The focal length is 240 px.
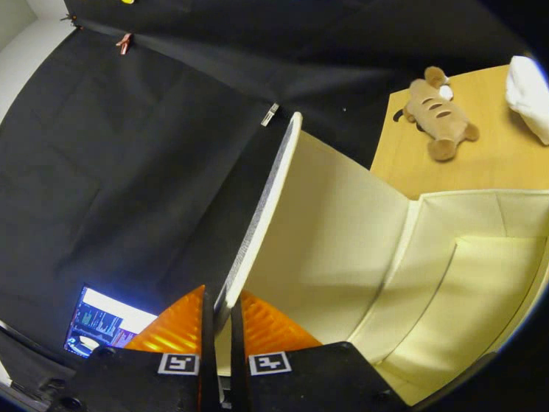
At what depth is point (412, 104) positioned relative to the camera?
468 mm

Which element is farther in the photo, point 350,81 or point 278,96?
point 278,96

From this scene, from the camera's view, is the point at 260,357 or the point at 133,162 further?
the point at 133,162

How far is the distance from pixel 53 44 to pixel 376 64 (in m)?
1.595

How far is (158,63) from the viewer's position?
803 mm

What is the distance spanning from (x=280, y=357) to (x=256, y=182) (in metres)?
0.889

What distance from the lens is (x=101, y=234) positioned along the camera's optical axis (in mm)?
750

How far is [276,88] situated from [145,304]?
113.9cm

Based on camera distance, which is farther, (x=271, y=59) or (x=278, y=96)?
(x=278, y=96)

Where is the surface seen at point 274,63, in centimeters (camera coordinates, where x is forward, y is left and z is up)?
(76.2, -3.0, 60.9)

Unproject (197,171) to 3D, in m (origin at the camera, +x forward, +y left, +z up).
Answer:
(0.869, 0.286, 0.150)

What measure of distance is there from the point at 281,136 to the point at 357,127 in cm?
32.6

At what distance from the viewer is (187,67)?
0.849m

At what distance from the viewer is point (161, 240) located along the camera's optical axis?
2.752 feet

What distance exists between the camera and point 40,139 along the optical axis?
634 millimetres

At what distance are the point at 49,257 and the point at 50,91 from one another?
0.895m

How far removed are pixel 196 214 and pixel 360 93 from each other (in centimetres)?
81.5

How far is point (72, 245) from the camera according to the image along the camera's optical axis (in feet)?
2.298

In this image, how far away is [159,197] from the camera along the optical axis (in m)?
0.822

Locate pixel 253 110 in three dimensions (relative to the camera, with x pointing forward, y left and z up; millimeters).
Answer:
(929, 75, 450)

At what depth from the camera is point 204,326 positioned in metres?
0.095
